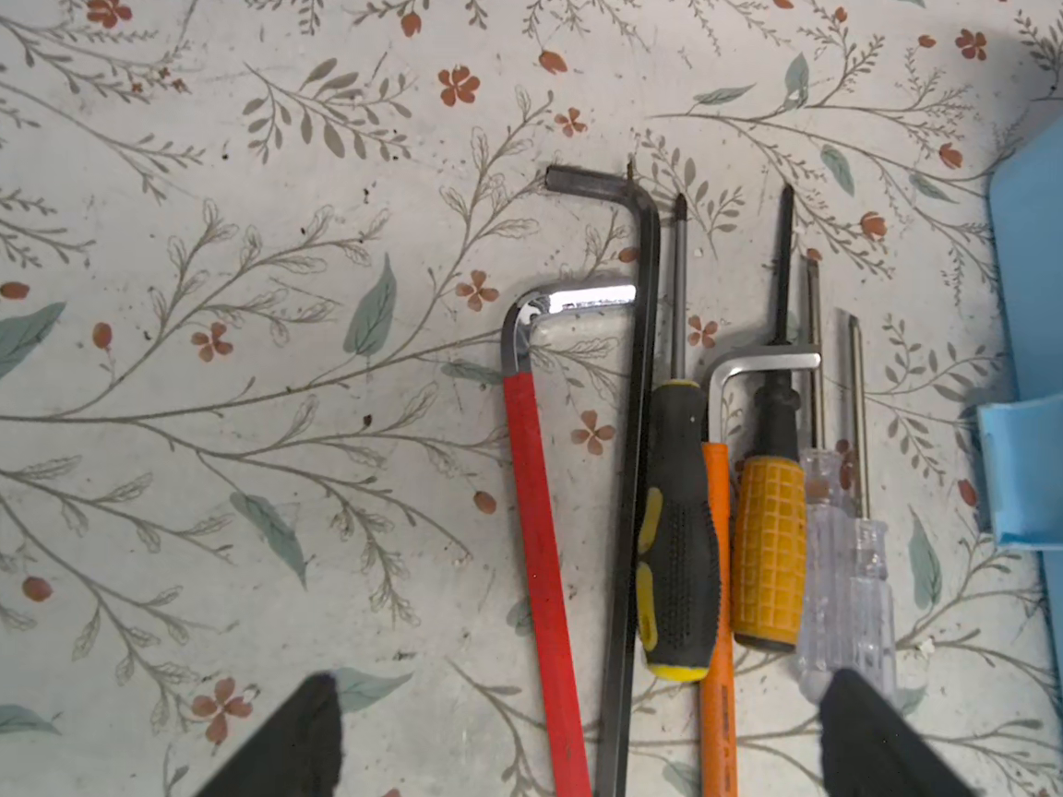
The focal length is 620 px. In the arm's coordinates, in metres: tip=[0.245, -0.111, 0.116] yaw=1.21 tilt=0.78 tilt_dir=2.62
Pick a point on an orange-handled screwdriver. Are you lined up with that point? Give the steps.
Orange-handled screwdriver: at (770, 557)
Spot straight below the gripper: (522, 636)
Error right in the picture ≈ 0.075 m
Error up in the picture ≈ 0.021 m
Picture right, in the arm's axes = (cos(yaw), sin(yaw)) = (cos(1.21), sin(1.21)) = (0.353, 0.936)
Picture up, in the arm's axes = (-sin(yaw), cos(yaw)) = (-0.936, 0.353)
Move = error right * picture right + error up * picture up = 0.075 * (0.353, 0.936) + 0.021 * (-0.936, 0.353) = (0.007, 0.078) m
Target = tip + move = (0.245, -0.111) + (0.007, 0.078) = (0.252, -0.033) m
Distance to move = sqrt(0.007^2 + 0.078^2) = 0.078 m
Lined up (within 0.02 m)? 0.078 >= 0.02, so no
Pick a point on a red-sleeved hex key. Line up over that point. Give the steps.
Red-sleeved hex key: at (547, 546)
Spot straight below the gripper: (522, 636)
Error right in the picture ≈ 0.007 m
Error up in the picture ≈ 0.025 m
Picture right, in the arm's axes = (cos(yaw), sin(yaw)) = (cos(1.21), sin(1.21)) = (0.353, 0.936)
Picture up, in the arm's axes = (-sin(yaw), cos(yaw)) = (-0.936, 0.353)
Move = error right * picture right + error up * picture up = 0.007 * (0.353, 0.936) + 0.025 * (-0.936, 0.353) = (-0.021, 0.015) m
Target = tip + move = (0.245, -0.111) + (-0.021, 0.015) = (0.224, -0.096) m
Distance to move = sqrt((-0.021)^2 + 0.015^2) = 0.026 m
Lined up before the move (within 0.02 m)? 0.026 >= 0.02, so no
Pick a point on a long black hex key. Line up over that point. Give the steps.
Long black hex key: at (638, 469)
Spot straight below the gripper: (522, 636)
Error right in the picture ≈ 0.036 m
Error up in the picture ≈ 0.048 m
Picture right, in the arm's axes = (cos(yaw), sin(yaw)) = (cos(1.21), sin(1.21)) = (0.353, 0.936)
Picture up, in the arm's axes = (-sin(yaw), cos(yaw)) = (-0.936, 0.353)
Move = error right * picture right + error up * picture up = 0.036 * (0.353, 0.936) + 0.048 * (-0.936, 0.353) = (-0.032, 0.051) m
Target = tip + move = (0.245, -0.111) + (-0.032, 0.051) = (0.213, -0.060) m
Distance to move = sqrt((-0.032)^2 + 0.051^2) = 0.060 m
Lined up before the move (within 0.02 m)? 0.060 >= 0.02, so no
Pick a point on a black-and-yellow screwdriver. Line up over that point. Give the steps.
Black-and-yellow screwdriver: at (676, 529)
Spot straight below the gripper: (522, 636)
Error right in the picture ≈ 0.043 m
Error up in the picture ≈ 0.029 m
Picture right, in the arm's axes = (cos(yaw), sin(yaw)) = (cos(1.21), sin(1.21)) = (0.353, 0.936)
Picture up, in the arm's axes = (-sin(yaw), cos(yaw)) = (-0.936, 0.353)
Move = error right * picture right + error up * picture up = 0.043 * (0.353, 0.936) + 0.029 * (-0.936, 0.353) = (-0.012, 0.050) m
Target = tip + move = (0.245, -0.111) + (-0.012, 0.050) = (0.233, -0.061) m
Distance to move = sqrt((-0.012)^2 + 0.050^2) = 0.051 m
Lined up before the move (within 0.02 m)? 0.051 >= 0.02, so no
